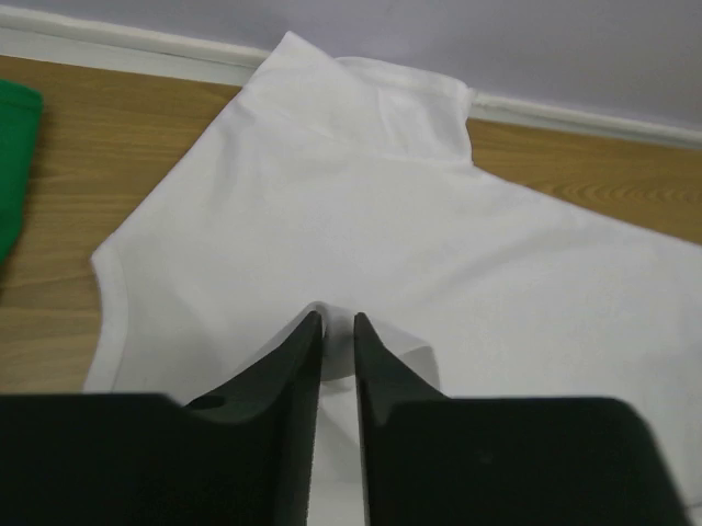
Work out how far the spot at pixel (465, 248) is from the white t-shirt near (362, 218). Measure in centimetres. 9cm
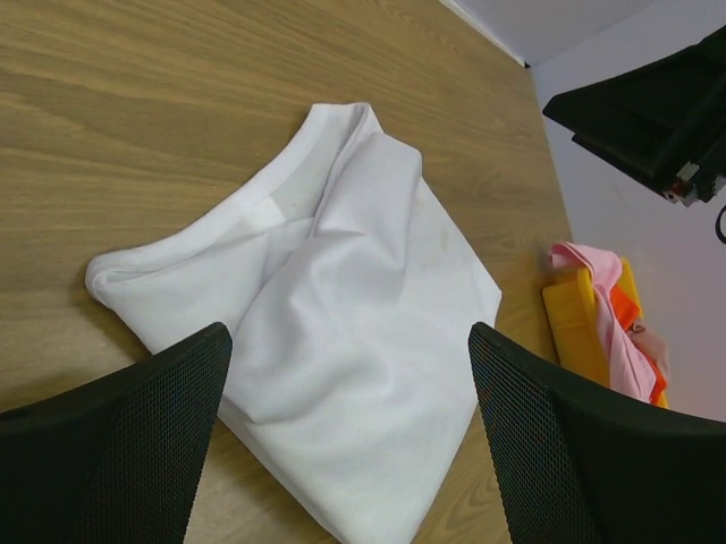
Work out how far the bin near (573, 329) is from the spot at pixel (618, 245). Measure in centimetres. 28cm
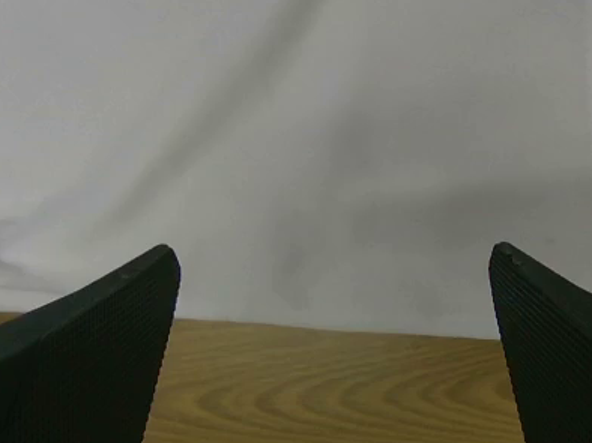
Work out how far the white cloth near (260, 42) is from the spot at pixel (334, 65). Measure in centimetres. 3cm
